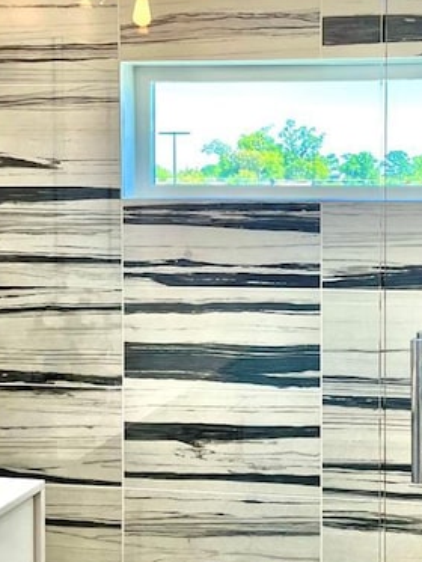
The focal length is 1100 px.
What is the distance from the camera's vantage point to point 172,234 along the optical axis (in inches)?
96.8

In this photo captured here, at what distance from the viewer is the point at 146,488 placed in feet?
8.25

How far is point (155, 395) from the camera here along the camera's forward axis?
2494 mm

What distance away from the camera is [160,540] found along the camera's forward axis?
2502 mm

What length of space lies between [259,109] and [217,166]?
0.16 m

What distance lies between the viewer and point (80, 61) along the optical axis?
243 cm

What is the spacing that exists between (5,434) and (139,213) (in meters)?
0.60

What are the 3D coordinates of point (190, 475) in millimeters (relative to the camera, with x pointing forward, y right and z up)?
(2491, -44, -434)

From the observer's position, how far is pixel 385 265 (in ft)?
7.35

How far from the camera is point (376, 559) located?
233 centimetres

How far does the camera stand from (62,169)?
97.8 inches

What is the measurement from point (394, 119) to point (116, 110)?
64cm

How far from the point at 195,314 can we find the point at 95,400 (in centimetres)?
30

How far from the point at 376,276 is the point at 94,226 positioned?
65cm

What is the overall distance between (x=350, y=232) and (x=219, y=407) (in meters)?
0.49

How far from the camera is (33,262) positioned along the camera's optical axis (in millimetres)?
2530

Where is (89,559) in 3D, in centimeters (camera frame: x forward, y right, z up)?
(254, -27, -63)

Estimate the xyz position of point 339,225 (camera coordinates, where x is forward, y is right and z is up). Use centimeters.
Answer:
(235, 28, 12)
